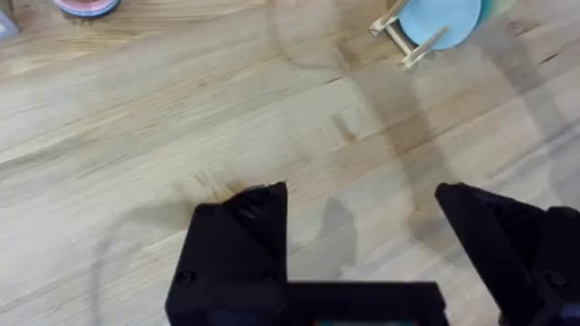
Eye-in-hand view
> does the surface at (550, 76) sit closer to the lens than the surface at (46, 129) does
no
> How much more depth does the surface at (432, 110) have than the surface at (115, 112) (centimeters)? No need to be exact.
approx. 11 centimetres
> How far does the camera sit from the surface at (410, 263) (centimeters)? No need to be exact.
approx. 43 centimetres
> Out of the surface at (74, 293) and the surface at (528, 13), which one is the farther away?
the surface at (528, 13)
> How long would a straight line from the surface at (410, 263) to the surface at (432, 110) be (centimeters)? No need to be exact.
approx. 22 centimetres
